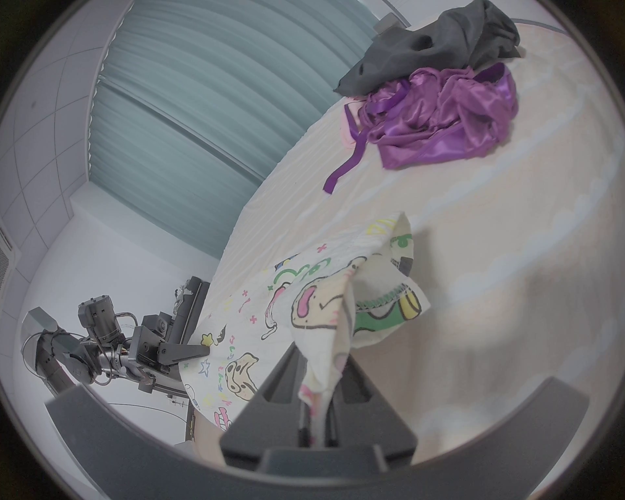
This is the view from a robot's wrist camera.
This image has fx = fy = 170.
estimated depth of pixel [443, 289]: 0.099 meters
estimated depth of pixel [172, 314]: 1.897 meters
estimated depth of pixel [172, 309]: 1.921 meters
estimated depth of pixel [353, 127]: 0.285 meters
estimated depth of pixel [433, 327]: 0.092 meters
